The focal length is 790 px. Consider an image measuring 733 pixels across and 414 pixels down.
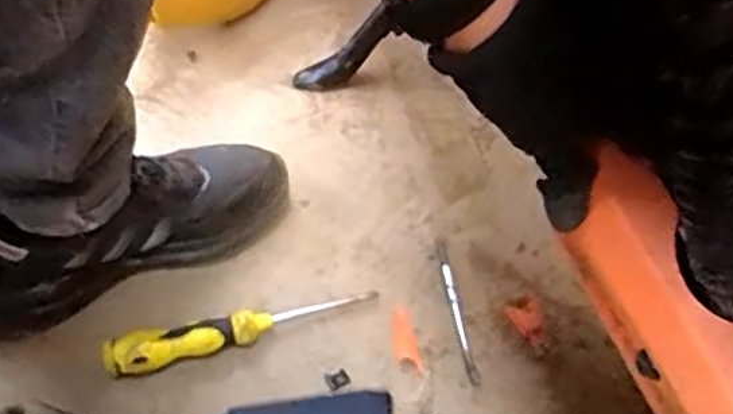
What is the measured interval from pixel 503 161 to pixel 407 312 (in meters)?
0.199

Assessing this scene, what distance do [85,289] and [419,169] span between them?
302 millimetres

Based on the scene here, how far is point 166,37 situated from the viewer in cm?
81.7

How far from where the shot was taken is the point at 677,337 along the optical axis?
33.8cm

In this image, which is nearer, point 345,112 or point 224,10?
point 345,112

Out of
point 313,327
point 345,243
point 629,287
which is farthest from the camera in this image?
point 345,243

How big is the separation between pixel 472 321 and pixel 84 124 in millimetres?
315

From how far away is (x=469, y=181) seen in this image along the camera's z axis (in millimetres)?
714

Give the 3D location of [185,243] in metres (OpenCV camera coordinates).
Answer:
(-0.144, 0.029, 0.627)

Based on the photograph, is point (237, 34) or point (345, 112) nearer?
point (345, 112)

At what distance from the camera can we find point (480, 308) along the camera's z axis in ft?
2.001

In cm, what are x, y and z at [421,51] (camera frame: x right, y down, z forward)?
(5.8, -16.3, 83.3)

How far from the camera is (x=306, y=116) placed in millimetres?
756

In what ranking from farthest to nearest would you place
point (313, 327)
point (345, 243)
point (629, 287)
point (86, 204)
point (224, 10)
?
point (224, 10) > point (345, 243) > point (313, 327) > point (86, 204) > point (629, 287)

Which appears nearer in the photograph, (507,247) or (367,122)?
(507,247)

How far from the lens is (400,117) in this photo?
76.0 centimetres

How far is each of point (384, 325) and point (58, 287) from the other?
0.808 ft

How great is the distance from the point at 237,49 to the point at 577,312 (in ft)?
1.490

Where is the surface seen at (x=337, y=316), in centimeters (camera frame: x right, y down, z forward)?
(-2.2, 8.3, 60.3)

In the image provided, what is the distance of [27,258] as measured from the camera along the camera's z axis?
561 mm

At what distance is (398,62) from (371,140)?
13.1cm

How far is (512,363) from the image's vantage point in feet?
1.897

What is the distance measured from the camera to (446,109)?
0.787 m
